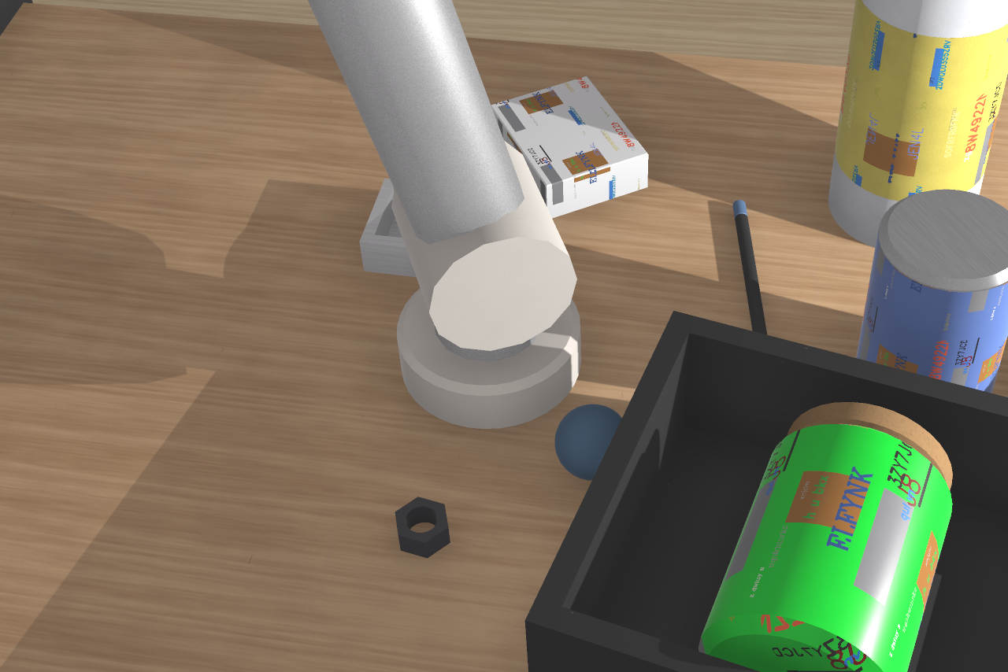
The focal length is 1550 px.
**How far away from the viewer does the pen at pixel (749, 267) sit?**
approx. 91.0 centimeters

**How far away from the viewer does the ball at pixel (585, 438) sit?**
approx. 79.1 centimeters

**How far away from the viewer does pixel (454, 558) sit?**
approx. 78.7 centimeters

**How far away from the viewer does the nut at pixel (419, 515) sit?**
approx. 79.9 centimeters

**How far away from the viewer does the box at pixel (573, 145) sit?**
approx. 96.3 centimeters

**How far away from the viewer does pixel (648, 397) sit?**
approx. 75.6 centimeters

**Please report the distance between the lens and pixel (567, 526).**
approx. 79.8 centimeters

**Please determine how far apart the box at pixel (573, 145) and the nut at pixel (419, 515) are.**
approx. 28.0 centimeters

